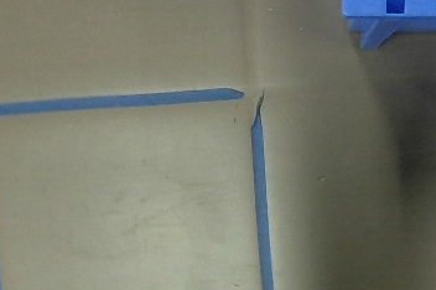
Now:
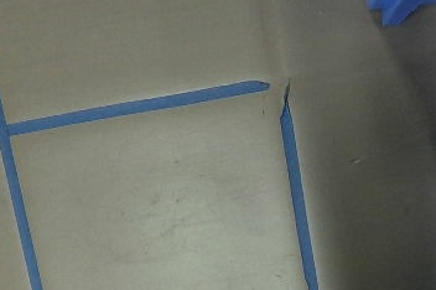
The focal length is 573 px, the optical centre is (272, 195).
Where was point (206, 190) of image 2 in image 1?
[171, 192]
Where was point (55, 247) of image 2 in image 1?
[14, 234]
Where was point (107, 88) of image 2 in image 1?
[82, 81]
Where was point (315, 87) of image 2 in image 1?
[289, 101]
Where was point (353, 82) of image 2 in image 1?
[327, 100]
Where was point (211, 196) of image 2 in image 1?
[175, 199]
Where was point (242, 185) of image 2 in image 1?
[207, 191]
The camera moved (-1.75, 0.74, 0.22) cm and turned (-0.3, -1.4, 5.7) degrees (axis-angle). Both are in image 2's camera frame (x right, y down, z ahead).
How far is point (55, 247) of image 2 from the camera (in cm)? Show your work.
Match in image 1: (14, 234)
Lens distortion: small
With the camera's turn undone = (14, 234) rotated by (0.3, 1.4, -5.7) degrees = (36, 255)
Disparity in x = 36 - 55 = -19 px
Pixels from centre = 36 - 272 = -236 px
Depth = (focal length · move right - pixels from centre · move ahead) / disparity = (573 · (-1.75) - (-236) · 0.22) / (-19) = (-1002.75 - (-51.92)) / (-19) = -950.83 / (-19) = 50.0 cm
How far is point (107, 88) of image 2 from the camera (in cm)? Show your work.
Match in image 1: (82, 81)
Lens distortion: small
With the camera's turn undone = (82, 81) rotated by (0.3, 1.4, -5.7) degrees = (87, 97)
Disparity in x = 87 - 107 = -20 px
Pixels from centre = 87 - 272 = -185 px
Depth = (focal length · move right - pixels from centre · move ahead) / disparity = (573 · (-1.75) - (-185) · 0.22) / (-20) = (-1002.75 - (-40.7)) / (-20) = -962.05 / (-20) = 48.1 cm
